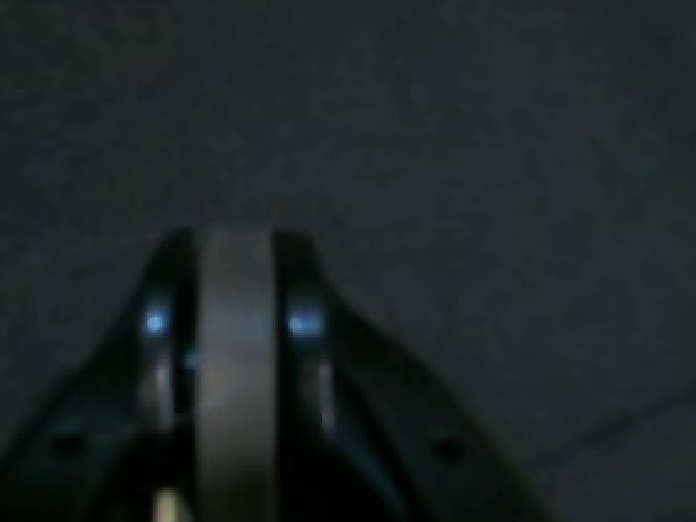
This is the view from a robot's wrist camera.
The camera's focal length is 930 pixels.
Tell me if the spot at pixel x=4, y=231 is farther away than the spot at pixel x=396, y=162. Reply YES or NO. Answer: NO
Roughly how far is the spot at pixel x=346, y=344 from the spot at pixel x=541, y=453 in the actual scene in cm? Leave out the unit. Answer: 15.8
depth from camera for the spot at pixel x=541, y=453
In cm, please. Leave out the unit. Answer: 23.8
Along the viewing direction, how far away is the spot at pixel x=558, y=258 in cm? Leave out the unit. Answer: 24.5
